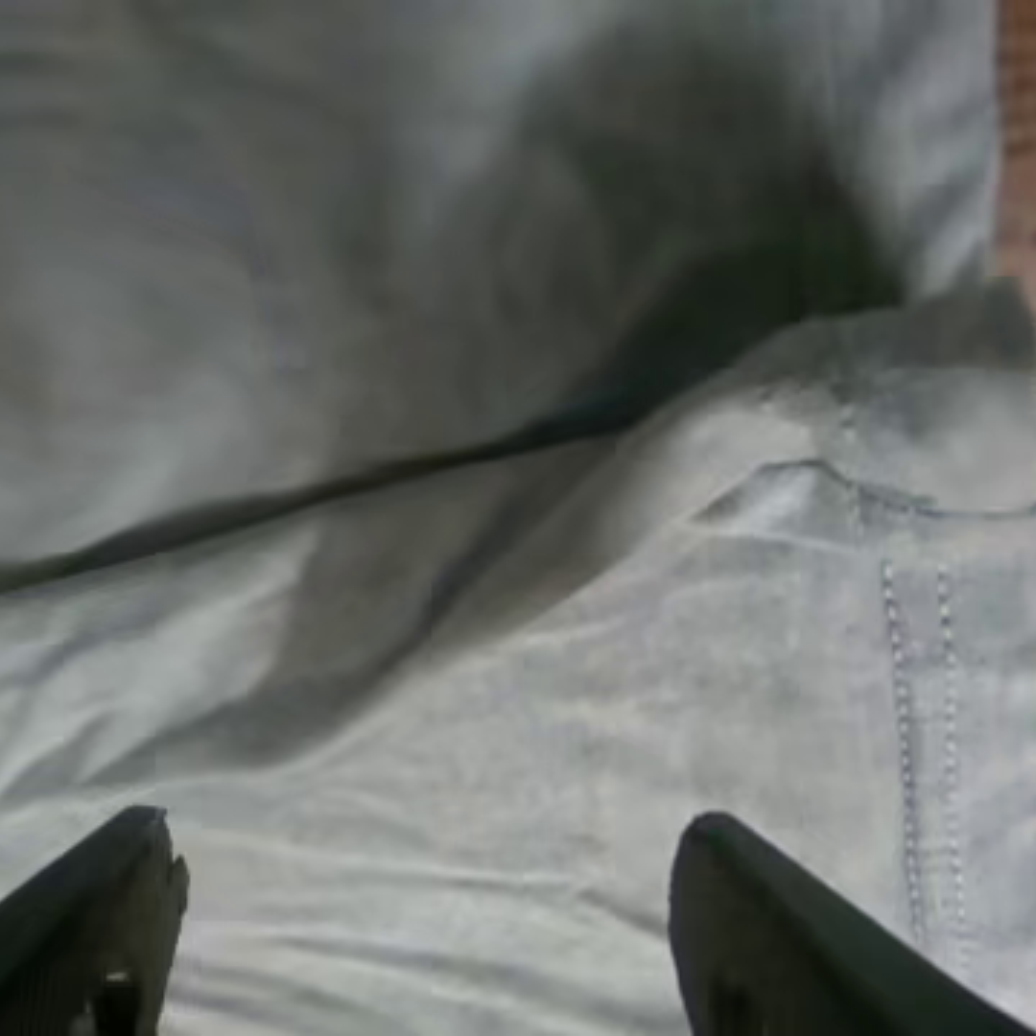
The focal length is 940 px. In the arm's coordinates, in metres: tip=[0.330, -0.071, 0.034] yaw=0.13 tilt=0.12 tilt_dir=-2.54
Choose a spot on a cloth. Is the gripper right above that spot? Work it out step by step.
Cloth: pixel (24, 289)
Where the gripper would land: (457, 623)
Offset right in the image ≈ -0.056 m
Offset up in the image ≈ 0.046 m
Image right, in the arm's axes = (cos(yaw), sin(yaw)) = (cos(0.13), sin(0.13)) = (0.992, 0.130)
Image up, in the arm's axes = (-sin(yaw), cos(yaw)) = (-0.130, 0.992)
Move = offset right × image right + offset up × image up = -0.056 × (0.992, 0.130) + 0.046 × (-0.130, 0.992) = (-0.062, 0.038) m
Goal = tip + move = (0.330, -0.071) + (-0.062, 0.038) = (0.268, -0.033) m
Distance to move = √((-0.062)² + 0.038²) = 0.073 m
Lined up (within 0.02 m)? 0.073 ≥ 0.02, so no
